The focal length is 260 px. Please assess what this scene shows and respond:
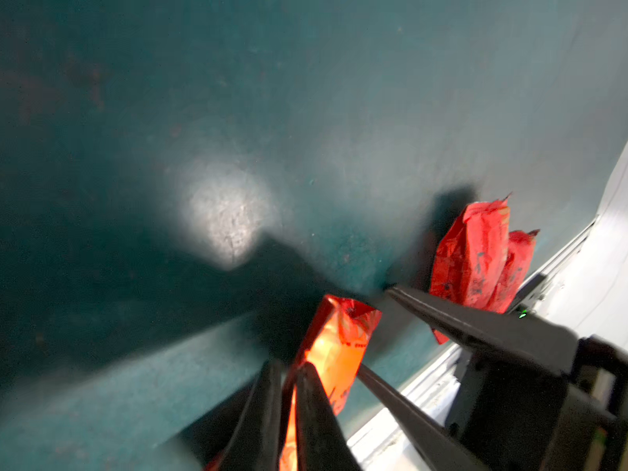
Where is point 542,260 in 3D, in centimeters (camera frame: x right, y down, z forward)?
(30.8, 3.2, 39.1)

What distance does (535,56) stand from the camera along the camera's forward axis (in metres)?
0.165

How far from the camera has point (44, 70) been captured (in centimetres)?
4.9

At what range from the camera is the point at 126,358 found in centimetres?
8.4

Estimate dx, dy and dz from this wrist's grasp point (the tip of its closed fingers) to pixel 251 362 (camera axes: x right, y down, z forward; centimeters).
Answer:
(-2.1, 0.7, 2.5)

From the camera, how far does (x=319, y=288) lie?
0.426 ft

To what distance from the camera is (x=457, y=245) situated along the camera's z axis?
0.173 meters

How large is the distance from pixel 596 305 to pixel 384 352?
1.923 feet

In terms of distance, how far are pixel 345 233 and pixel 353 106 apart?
5.1 centimetres

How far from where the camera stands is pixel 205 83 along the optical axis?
67mm

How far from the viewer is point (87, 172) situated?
0.194 feet

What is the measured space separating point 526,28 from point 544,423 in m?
0.185

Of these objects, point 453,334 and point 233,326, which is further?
point 453,334

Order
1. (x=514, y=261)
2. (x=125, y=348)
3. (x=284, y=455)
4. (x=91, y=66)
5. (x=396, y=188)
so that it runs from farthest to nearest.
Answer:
(x=514, y=261), (x=396, y=188), (x=284, y=455), (x=125, y=348), (x=91, y=66)

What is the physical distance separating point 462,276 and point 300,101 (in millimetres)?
147

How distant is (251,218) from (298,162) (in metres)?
0.026

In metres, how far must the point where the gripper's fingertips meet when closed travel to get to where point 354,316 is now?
0.035

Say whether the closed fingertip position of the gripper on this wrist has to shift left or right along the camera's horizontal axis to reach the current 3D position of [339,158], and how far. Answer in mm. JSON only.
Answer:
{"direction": "right", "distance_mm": 19}

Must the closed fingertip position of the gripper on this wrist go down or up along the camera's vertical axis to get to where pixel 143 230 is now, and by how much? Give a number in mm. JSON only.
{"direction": "up", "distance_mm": 49}

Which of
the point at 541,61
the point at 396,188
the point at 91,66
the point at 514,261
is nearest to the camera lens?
the point at 91,66

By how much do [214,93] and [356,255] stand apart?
95mm

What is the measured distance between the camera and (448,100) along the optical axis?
5.22 inches

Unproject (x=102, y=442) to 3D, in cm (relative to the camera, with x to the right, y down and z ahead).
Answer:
(-7.7, 7.0, 9.0)

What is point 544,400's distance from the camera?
14.0cm

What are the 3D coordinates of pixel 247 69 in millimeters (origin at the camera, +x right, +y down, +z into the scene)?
(-19, -44, 72)

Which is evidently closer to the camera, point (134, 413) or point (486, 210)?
point (134, 413)
